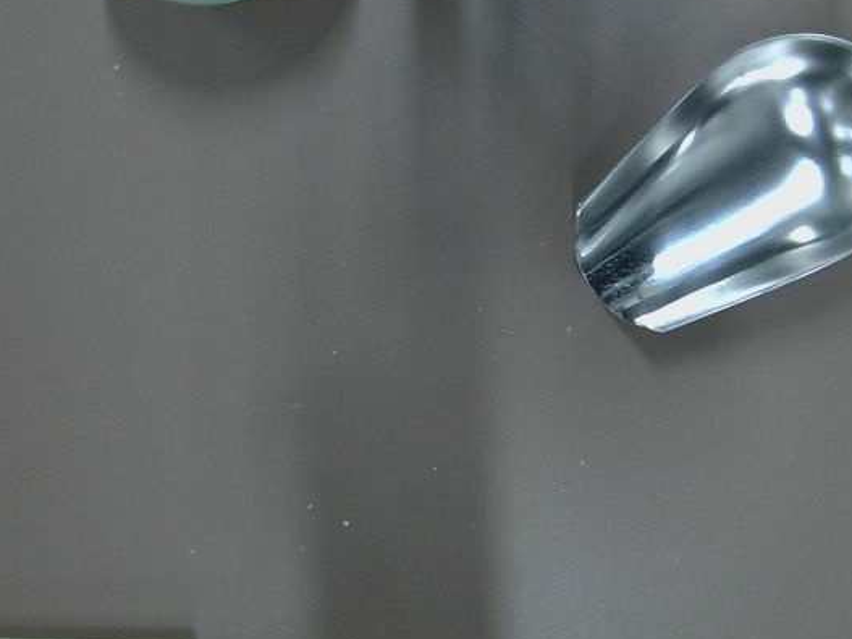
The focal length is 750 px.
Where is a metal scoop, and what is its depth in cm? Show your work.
Pixel: (780, 167)
Endpoints: (738, 54), (840, 258)
Size in the image = √((840 − 738)² + (258 − 54)²) = 228 px
Real size ≈ 9.9 cm
Distance from the camera = focal length × real size ÷ size in the image = 750 × 9.9 ÷ 228 = 32.6 cm
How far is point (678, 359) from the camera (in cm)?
35.6
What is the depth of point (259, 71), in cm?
38.4
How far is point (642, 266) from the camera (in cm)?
34.4
